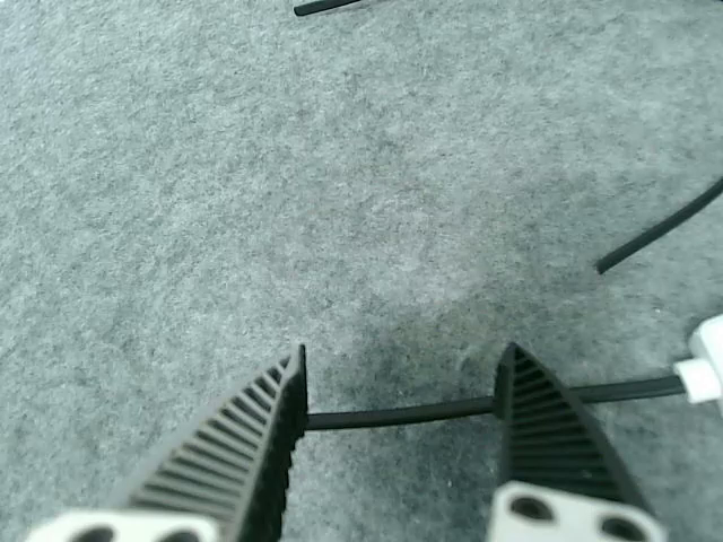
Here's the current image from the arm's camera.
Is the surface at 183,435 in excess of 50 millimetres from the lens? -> yes
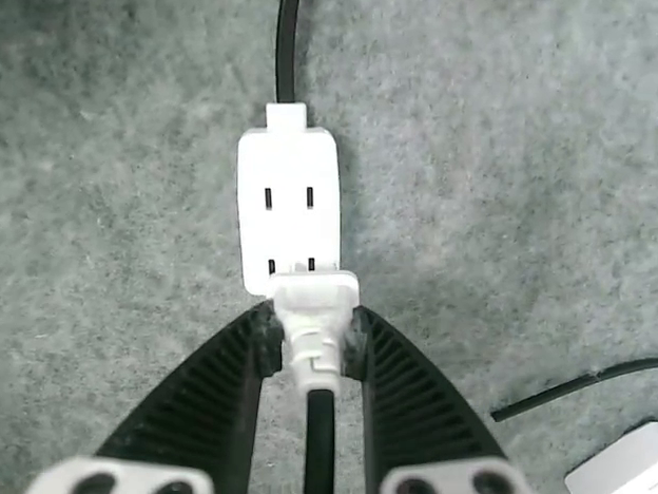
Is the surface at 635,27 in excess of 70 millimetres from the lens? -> yes
